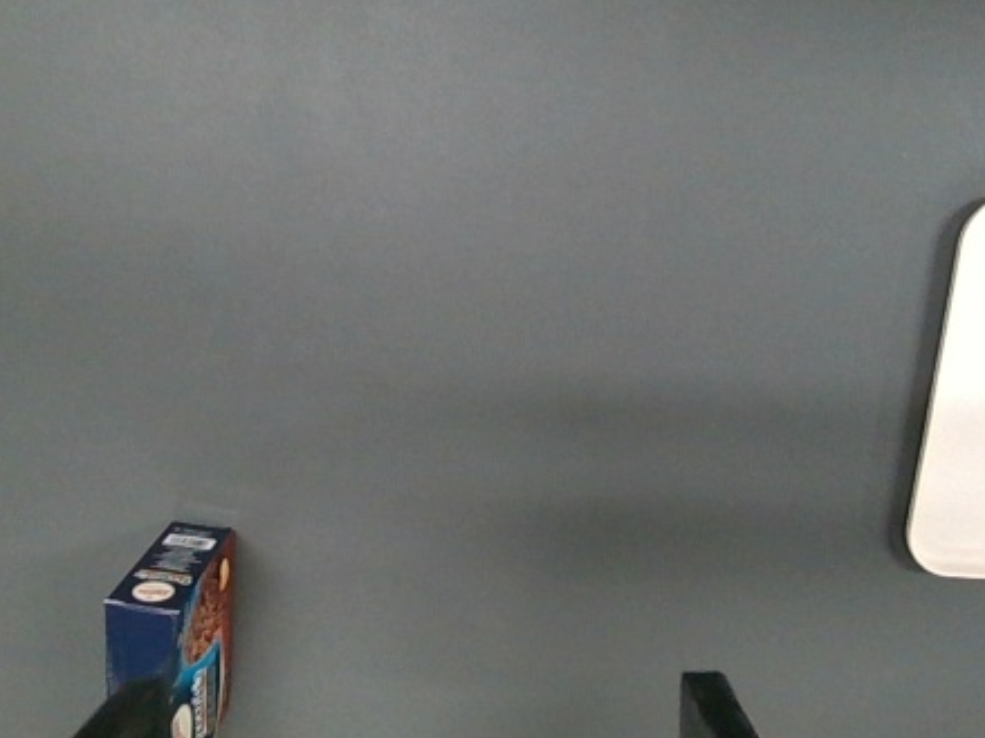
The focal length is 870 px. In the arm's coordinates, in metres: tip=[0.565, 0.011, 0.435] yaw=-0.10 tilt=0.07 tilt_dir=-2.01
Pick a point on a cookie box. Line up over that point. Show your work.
Cookie box: pixel (178, 633)
Spot straight below the gripper: (474, 327)
Error right in the picture ≈ -0.177 m
Error up in the picture ≈ -0.166 m
Picture right, in the arm's axes = (cos(yaw), sin(yaw)) = (cos(-0.10), sin(-0.10)) = (0.995, -0.100)
Picture up, in the arm's axes = (-sin(yaw), cos(yaw)) = (0.100, 0.995)
Move = error right × picture right + error up × picture up = -0.177 × (0.995, -0.100) + (-0.166) × (0.100, 0.995) = (-0.193, -0.147) m
New position = tip + move = (0.565, 0.011) + (-0.193, -0.147) = (0.372, -0.136) m
Distance to move = √((-0.193)² + (-0.147)²) = 0.243 m
Lined up before the move (within 0.02 m)? 0.243 ≥ 0.02, so no
